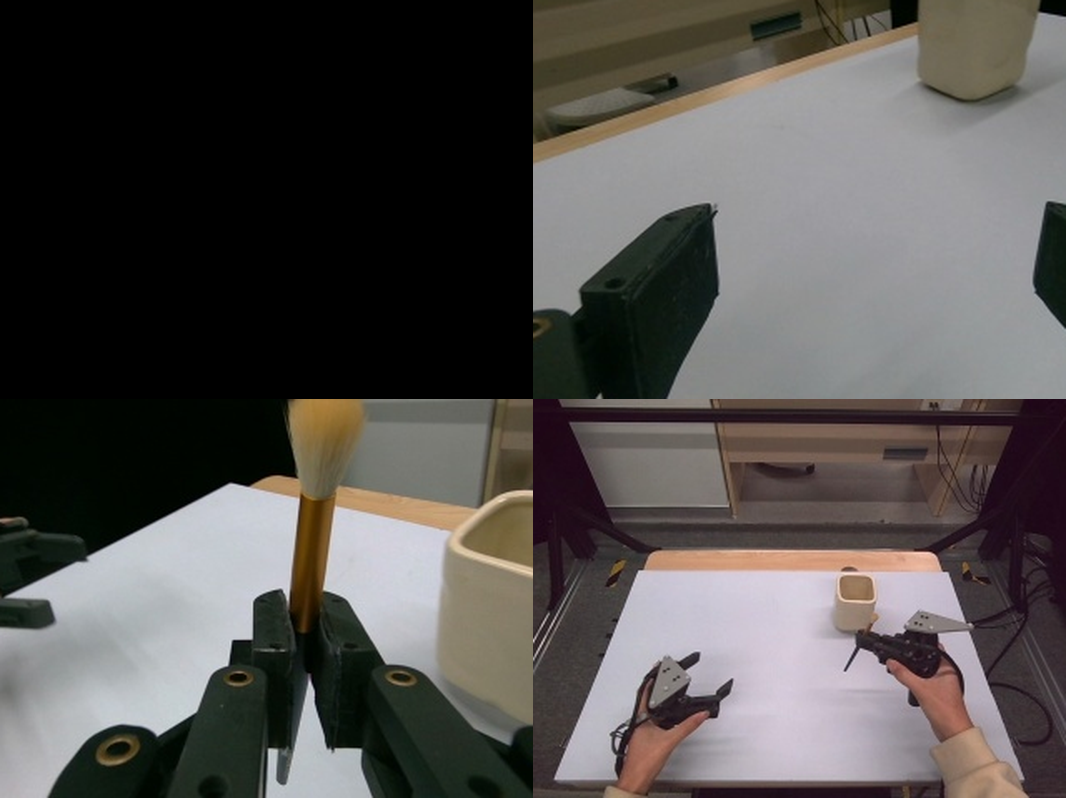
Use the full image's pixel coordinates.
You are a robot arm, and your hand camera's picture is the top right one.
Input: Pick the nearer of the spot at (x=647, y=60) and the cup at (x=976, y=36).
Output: the cup at (x=976, y=36)
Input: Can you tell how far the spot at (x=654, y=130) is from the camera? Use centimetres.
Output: ~38.9 centimetres
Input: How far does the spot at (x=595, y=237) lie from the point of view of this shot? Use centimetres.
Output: ~27.4 centimetres
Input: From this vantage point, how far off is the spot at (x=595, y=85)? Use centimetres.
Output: ~131.3 centimetres
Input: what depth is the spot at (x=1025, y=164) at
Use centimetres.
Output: ~27.1 centimetres
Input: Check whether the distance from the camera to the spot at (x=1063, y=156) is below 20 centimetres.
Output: nope
